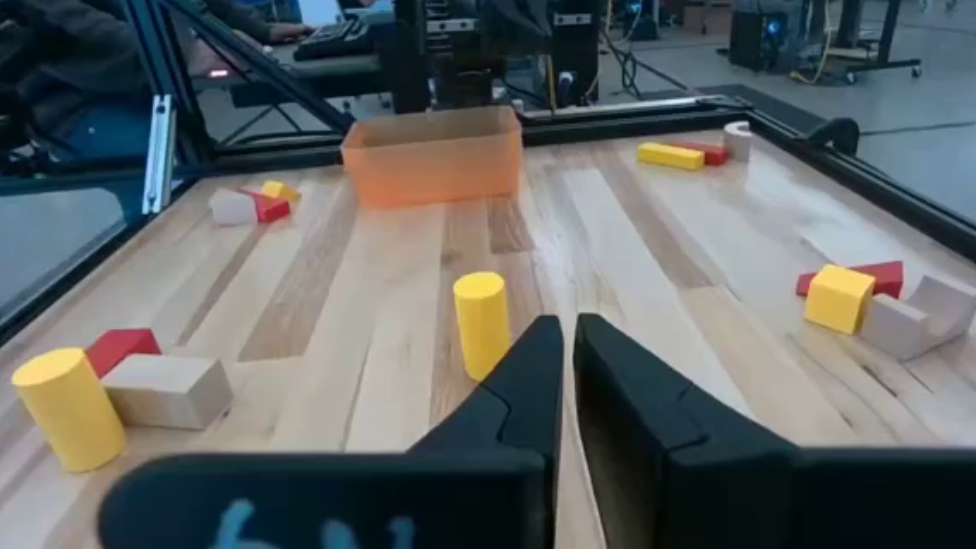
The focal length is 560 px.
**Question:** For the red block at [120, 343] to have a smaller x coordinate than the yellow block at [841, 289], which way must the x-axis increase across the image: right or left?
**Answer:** Right.

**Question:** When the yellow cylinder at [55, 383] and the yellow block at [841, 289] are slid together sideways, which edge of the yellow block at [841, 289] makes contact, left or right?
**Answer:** Left.

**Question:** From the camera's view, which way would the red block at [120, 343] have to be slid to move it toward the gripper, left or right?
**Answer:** Right.

